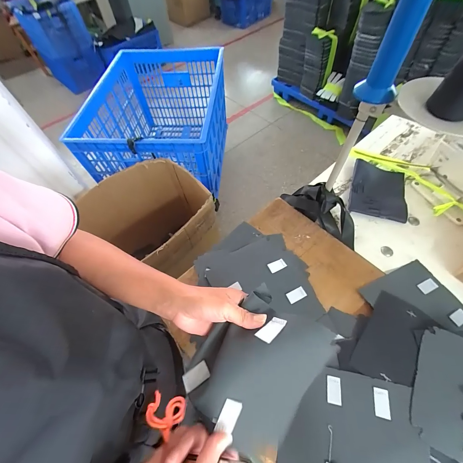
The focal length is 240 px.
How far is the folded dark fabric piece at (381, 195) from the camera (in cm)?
57.9
